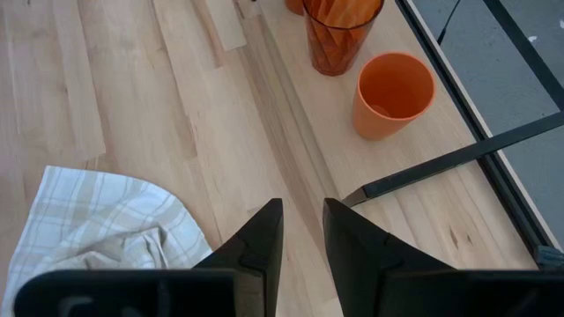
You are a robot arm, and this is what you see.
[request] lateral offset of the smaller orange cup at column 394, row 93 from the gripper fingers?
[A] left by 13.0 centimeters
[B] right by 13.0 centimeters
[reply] B
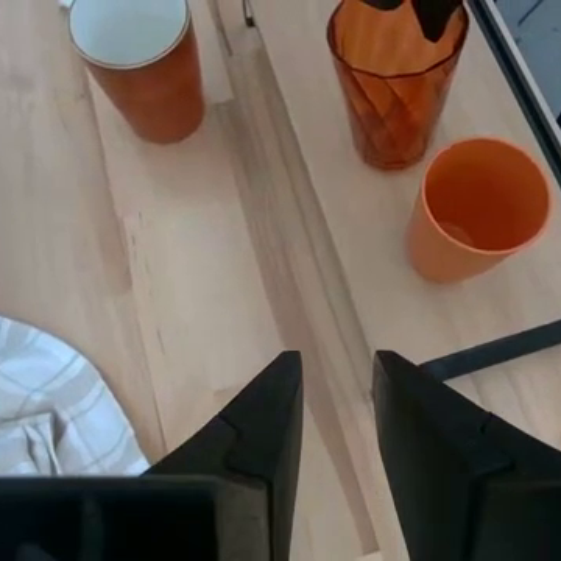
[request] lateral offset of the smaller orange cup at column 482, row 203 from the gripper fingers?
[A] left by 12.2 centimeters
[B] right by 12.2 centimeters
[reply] B
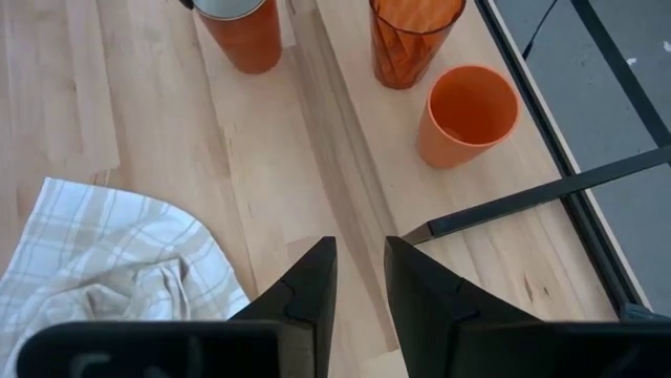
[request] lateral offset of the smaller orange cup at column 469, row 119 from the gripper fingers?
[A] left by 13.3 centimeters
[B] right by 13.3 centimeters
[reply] B
